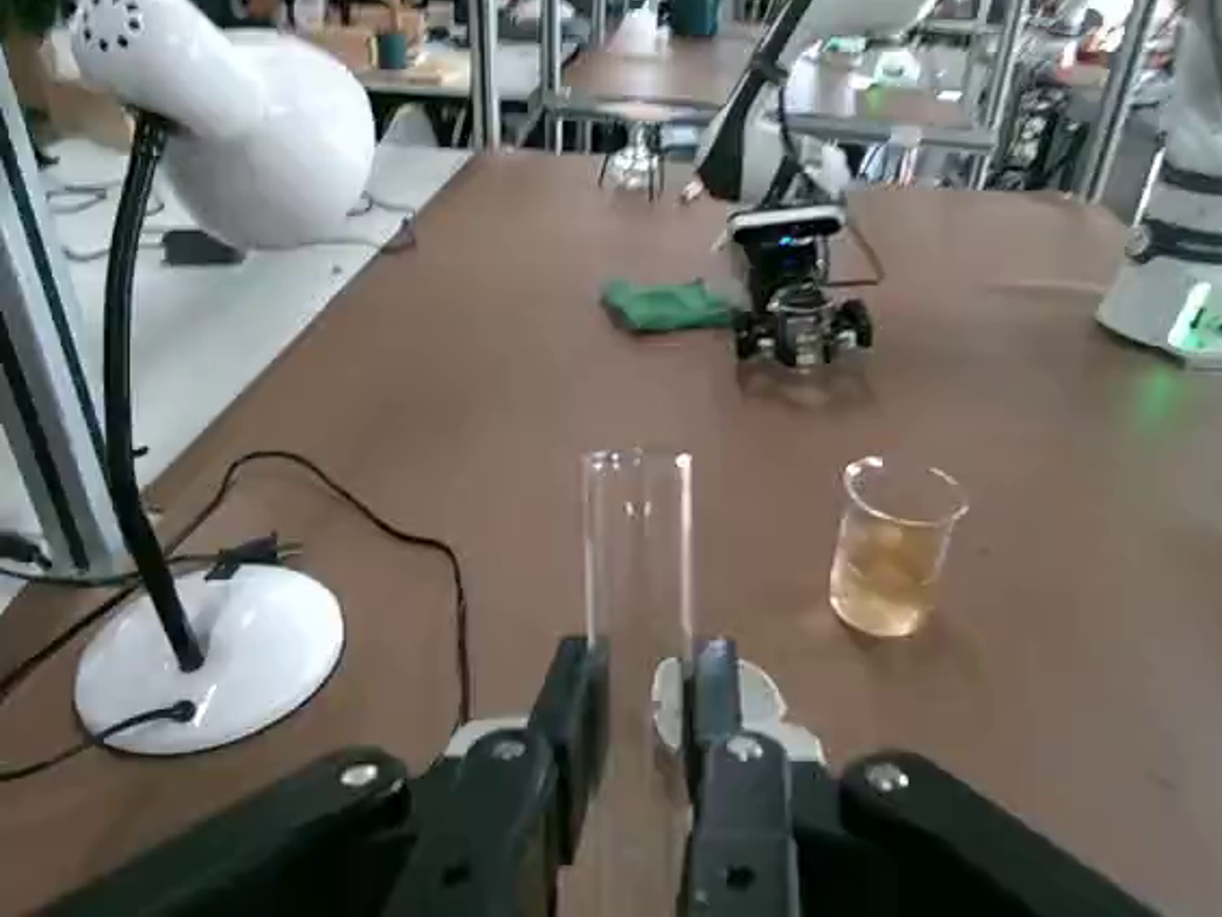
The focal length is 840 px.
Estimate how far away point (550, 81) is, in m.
2.367
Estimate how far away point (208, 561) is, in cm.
55.6
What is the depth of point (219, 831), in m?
0.092
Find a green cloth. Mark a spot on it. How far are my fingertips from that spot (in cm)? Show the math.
Where the fingertips would meet: at (651, 682), depth ≈ 15.6 cm
Green cloth: at (641, 310), depth ≈ 95.9 cm
Forward = object depth - fingertip depth = 95.9 - 15.6 = 80.3 cm
Right of the fingertips ≈ -5.4 cm
Down from the fingertips ≈ -16.4 cm
Distance = √(forward² + right² + down²) = √(80.3² + (-5.4)² + (-16.4)²) = 82.1 cm
